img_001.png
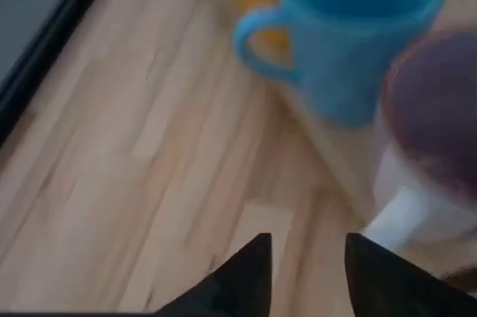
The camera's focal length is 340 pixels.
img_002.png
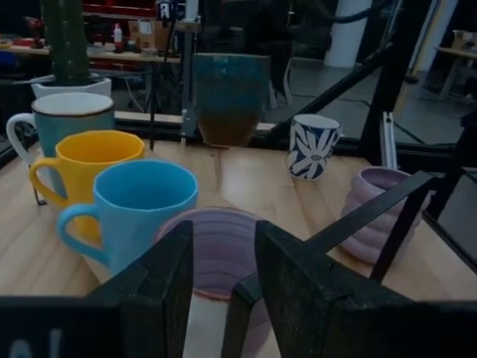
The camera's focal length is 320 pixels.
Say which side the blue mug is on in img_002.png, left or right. left
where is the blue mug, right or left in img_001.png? right
